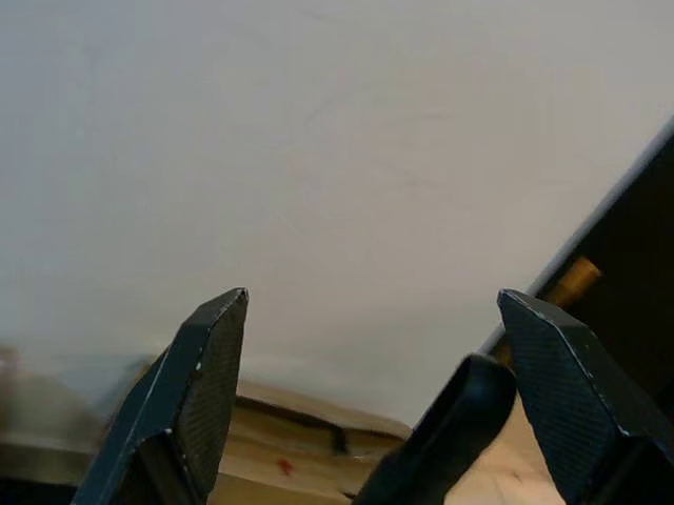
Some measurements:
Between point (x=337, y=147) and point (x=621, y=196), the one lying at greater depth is point (x=621, y=196).
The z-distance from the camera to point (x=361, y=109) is 0.491 m.
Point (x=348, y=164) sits 0.525 m from the camera.
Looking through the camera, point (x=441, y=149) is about 0.530 m away.
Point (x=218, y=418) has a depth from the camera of 0.086 m.
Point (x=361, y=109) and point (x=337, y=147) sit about 0.052 m from each other.
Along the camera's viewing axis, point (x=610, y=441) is 0.066 m out.
